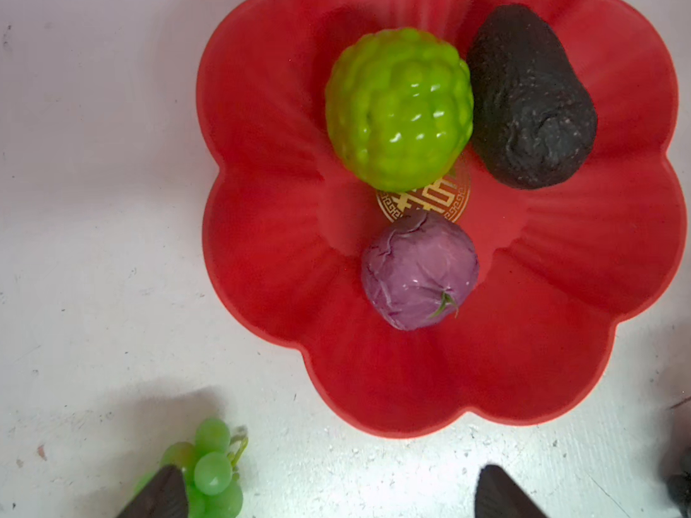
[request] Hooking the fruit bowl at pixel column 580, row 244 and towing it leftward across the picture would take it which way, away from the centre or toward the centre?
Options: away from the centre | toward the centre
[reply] toward the centre
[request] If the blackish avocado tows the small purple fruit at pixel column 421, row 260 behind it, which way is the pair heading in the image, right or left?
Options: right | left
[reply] right
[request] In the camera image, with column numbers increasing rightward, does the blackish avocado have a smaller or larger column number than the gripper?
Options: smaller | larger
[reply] larger
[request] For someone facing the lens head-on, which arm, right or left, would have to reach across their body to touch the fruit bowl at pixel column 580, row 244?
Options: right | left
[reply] right
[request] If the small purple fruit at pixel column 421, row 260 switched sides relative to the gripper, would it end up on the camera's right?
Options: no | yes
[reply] no
